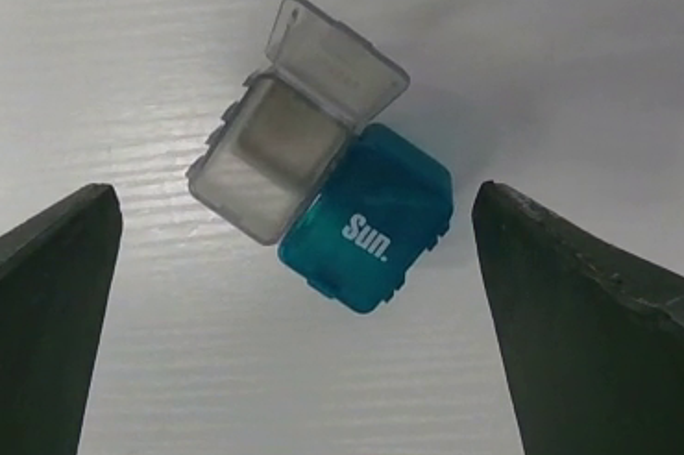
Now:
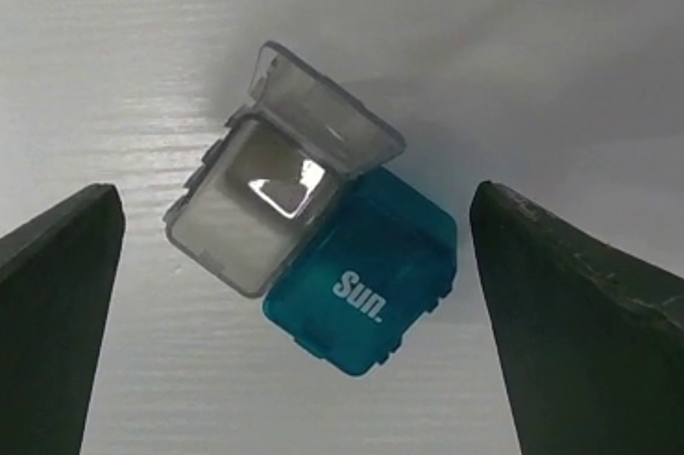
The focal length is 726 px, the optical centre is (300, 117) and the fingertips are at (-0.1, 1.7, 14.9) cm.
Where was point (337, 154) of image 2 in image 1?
[345, 106]
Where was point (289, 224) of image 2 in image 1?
[299, 181]
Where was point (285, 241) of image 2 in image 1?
[296, 196]
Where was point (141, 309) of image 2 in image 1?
[161, 271]
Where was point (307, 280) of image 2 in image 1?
[318, 225]
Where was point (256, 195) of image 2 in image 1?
[268, 155]
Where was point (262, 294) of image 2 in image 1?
[277, 241]
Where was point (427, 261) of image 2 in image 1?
[427, 203]
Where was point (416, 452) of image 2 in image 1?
[418, 391]
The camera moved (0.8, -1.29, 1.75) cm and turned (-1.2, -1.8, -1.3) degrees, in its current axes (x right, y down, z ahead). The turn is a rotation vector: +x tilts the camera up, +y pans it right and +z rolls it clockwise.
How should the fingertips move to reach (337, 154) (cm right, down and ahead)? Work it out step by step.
Same point in image 1: (345, 106)
Lens distortion: small
Without the rotation = (345, 106) rotated by (1.2, 1.8, 1.3) degrees = (368, 92)
Parallax in y = 92 − 154 = -62 px
Pixels from centre = 92 − 117 = -25 px
Depth = (focal length × move down − pixels from centre × move ahead) ÷ parallax = (726 × (-1.29) − (-25) × 1.75) ÷ (-62) = (-936.54 − (-43.75)) ÷ (-62) = -892.79 ÷ (-62) = 14.4 cm
Right of the camera = (x − centre x) × depth ÷ focal length = (337 − 300) × 14.4 ÷ 726 = 0.7 cm
Down from the camera = (y − centre y) × depth ÷ focal length = (154 − 117) × 14.4 ÷ 726 = 0.7 cm
From the fingertips = (right, down, depth) − fingertips = (0.7, 0.7, 14.4) − (-0.1, 1.7, 14.9) = (0.8, -1.0, -0.5) cm
Would closing now pinch that exact spot? maybe
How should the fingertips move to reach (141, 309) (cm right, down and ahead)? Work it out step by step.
Same point in image 1: (161, 271)
Lens distortion: small
Without the rotation = (161, 271) rotated by (1.2, 1.8, 1.3) degrees = (182, 251)
Parallax in y = 251 − 309 = -58 px
Pixels from centre = 251 − 117 = 134 px
Depth = (focal length × move down − pixels from centre × move ahead) ÷ parallax = (726 × (-1.29) − 134 × 1.75) ÷ (-58) = (-936.54 − 234.5) ÷ (-58) = -1171.04 ÷ (-58) = 20.2 cm
Right of the camera = (x − centre x) × depth ÷ focal length = (141 − 300) × 20.2 ÷ 726 = -4.4 cm
Down from the camera = (y − centre y) × depth ÷ focal length = (309 − 117) × 20.2 ÷ 726 = 5.3 cm
From the fingertips = (right, down, depth) − fingertips = (-4.4, 5.3, 20.2) − (-0.1, 1.7, 14.9) = (-4.3, 3.6, 5.3) cm
Would closing now pinch that exact spot? no
